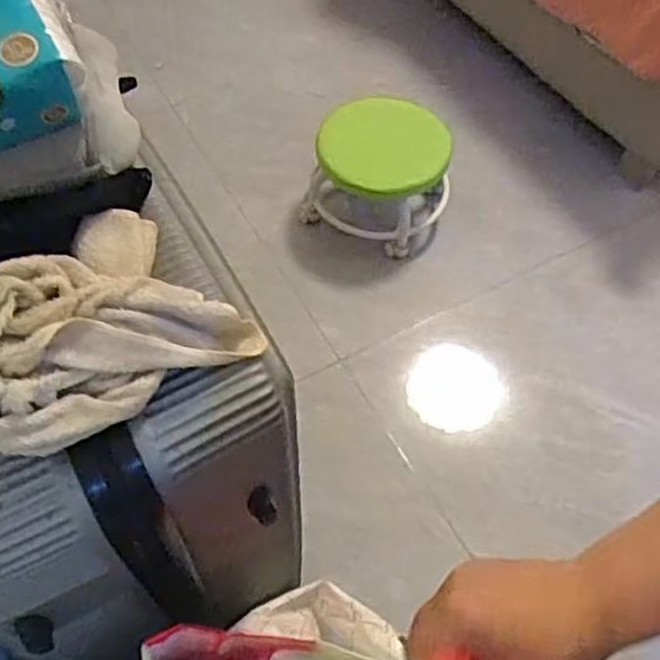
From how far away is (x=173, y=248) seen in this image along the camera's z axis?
0.519 m

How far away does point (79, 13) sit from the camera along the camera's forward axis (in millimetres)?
1956

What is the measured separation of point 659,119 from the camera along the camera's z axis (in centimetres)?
164.9

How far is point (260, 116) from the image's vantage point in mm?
1715

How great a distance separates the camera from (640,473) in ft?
4.104

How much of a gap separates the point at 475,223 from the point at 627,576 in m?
1.210

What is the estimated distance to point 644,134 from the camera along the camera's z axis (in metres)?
1.667

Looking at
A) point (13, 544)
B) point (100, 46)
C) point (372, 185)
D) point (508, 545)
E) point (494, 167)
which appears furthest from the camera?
point (494, 167)

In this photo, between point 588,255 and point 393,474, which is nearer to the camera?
point 393,474

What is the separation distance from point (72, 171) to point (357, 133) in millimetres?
943

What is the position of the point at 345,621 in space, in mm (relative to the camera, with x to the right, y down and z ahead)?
(13, 264, 666)

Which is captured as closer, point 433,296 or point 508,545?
point 508,545

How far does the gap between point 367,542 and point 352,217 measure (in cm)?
72.0

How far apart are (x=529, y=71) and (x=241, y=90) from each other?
2.405 feet

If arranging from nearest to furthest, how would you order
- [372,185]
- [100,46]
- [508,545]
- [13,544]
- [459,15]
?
[13,544] < [100,46] < [508,545] < [372,185] < [459,15]

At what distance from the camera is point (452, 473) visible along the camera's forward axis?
1254mm

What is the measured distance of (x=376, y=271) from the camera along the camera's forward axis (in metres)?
1.462

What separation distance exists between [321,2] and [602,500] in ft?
5.233

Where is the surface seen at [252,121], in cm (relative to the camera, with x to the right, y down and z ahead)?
(-18.7, -50.7, 170.9)

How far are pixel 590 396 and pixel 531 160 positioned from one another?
63.5 cm

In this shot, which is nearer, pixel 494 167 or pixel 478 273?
pixel 478 273

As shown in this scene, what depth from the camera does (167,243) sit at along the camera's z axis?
0.521 m

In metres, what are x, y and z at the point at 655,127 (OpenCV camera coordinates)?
(0.725, -0.455, 1.658)
